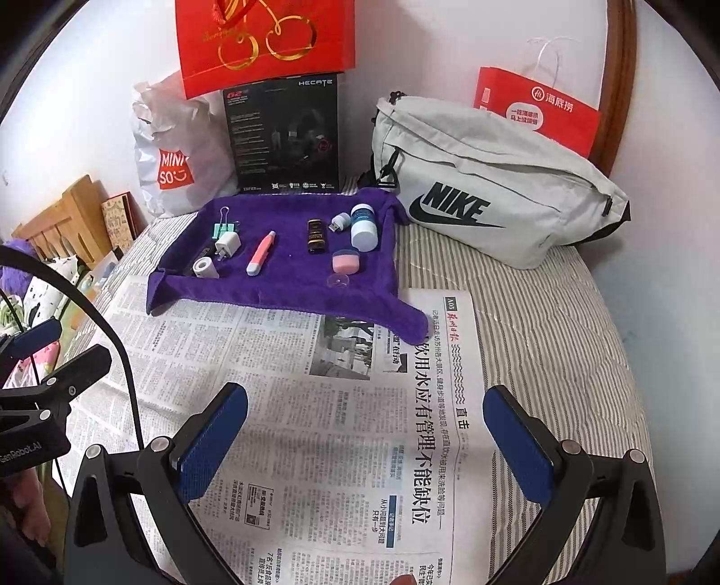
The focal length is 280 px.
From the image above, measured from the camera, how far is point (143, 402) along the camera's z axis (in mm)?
221

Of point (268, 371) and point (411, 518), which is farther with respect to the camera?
point (268, 371)

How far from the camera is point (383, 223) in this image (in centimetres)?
39.2

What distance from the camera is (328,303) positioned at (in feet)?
0.963

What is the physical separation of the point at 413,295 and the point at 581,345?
242 mm

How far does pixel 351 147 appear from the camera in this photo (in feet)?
1.659

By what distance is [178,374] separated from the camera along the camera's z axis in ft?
0.828

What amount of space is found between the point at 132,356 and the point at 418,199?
455 millimetres

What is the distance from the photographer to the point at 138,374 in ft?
0.803

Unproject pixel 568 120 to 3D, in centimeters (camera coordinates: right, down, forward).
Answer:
(36.0, -33.0, 30.5)

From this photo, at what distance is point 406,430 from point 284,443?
0.352 ft

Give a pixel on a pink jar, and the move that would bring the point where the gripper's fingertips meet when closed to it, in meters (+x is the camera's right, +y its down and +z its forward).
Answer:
(345,262), offset (-0.026, -0.090, 0.207)

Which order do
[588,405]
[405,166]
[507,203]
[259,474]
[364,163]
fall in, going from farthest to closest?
[364,163] > [405,166] > [507,203] > [588,405] > [259,474]

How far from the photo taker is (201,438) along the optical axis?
68 mm

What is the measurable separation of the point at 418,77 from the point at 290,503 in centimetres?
64.7

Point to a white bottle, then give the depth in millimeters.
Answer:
(363, 227), 354 millimeters

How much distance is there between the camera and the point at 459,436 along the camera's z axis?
213 mm

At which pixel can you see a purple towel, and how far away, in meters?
[288,288], 0.287 meters

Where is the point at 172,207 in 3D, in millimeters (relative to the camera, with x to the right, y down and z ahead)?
(-399, -204, 443)

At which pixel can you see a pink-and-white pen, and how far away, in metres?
(261, 252), 0.357 metres

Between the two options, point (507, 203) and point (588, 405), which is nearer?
point (588, 405)
